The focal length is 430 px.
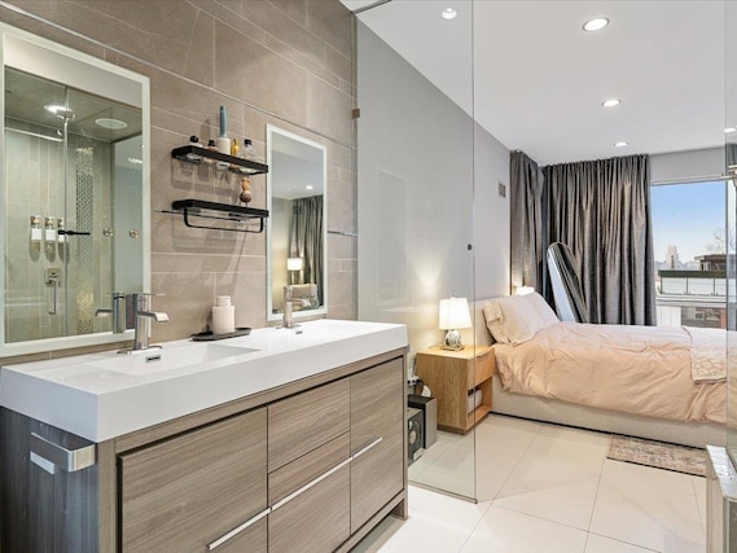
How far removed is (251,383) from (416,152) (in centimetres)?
188

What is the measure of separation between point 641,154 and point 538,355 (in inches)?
145

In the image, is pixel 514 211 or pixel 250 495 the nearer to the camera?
pixel 250 495

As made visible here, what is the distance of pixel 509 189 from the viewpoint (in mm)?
5311

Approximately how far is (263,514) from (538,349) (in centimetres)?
271

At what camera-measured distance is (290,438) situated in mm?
1378

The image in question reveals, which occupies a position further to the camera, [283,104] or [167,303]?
[283,104]

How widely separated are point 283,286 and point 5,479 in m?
1.19

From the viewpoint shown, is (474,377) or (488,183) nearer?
(474,377)

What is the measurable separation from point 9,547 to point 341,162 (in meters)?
2.11

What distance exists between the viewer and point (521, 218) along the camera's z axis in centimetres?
530

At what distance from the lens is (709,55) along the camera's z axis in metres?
2.96

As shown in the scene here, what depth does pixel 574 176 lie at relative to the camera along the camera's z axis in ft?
19.5

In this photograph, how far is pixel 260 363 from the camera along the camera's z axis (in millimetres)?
1259

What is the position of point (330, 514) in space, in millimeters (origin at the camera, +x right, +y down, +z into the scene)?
(-137, 867, 1565)

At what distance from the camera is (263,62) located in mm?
1991

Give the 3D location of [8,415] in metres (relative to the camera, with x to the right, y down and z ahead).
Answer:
(-0.96, 0.37, 1.13)

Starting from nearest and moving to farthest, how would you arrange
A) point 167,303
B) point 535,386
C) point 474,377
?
1. point 167,303
2. point 474,377
3. point 535,386

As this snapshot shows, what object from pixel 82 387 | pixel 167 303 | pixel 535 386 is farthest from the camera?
pixel 535 386

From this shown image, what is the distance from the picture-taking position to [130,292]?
145cm

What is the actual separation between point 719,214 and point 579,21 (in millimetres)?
4059

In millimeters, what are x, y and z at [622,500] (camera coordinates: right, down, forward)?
(1342, 1186, 2302)

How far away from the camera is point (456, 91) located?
2.60m
